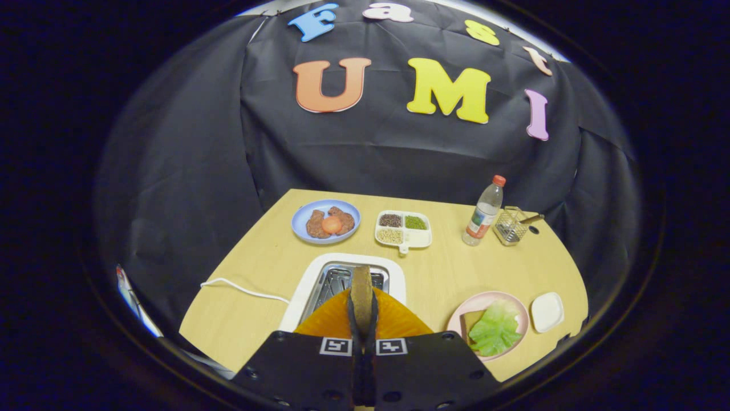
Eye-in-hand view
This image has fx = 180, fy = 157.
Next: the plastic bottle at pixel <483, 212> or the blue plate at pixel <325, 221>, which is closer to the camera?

The plastic bottle

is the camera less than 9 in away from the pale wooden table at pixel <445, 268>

No

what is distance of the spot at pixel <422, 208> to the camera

Approximately 26.2 in

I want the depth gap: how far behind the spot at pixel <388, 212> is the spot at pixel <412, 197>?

Approximately 9.1 in

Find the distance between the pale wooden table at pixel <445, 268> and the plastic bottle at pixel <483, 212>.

Approximately 7.6 in

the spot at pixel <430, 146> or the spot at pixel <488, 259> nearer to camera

The spot at pixel <488, 259>

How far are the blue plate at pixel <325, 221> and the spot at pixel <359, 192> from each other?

Approximately 13.6 in

